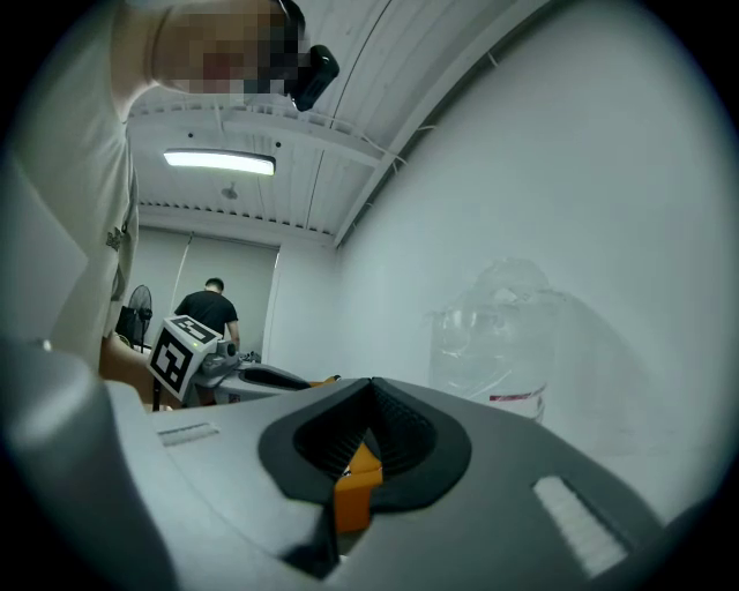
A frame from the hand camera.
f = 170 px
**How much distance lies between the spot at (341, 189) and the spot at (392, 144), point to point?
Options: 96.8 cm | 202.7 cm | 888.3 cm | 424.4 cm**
96.8 cm

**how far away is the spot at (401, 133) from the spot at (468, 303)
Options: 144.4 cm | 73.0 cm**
144.4 cm

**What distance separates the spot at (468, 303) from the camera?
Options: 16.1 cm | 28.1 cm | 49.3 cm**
28.1 cm

